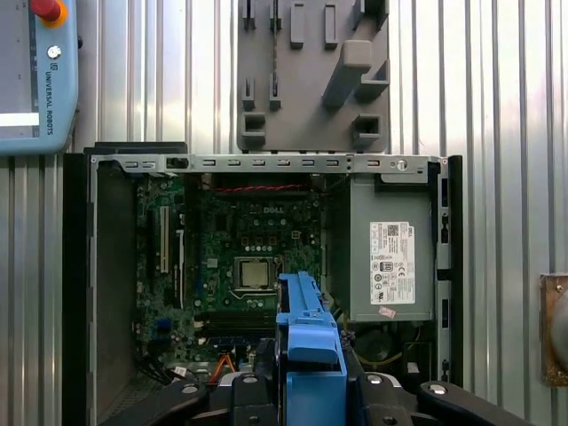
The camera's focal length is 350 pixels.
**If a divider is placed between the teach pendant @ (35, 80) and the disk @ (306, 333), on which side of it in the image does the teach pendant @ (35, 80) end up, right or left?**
Left

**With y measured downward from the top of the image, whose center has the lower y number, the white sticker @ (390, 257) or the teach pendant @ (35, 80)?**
The teach pendant

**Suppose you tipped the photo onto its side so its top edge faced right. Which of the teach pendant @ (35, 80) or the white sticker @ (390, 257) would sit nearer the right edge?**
The teach pendant

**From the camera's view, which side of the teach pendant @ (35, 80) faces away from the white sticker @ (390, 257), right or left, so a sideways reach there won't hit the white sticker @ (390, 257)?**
Left

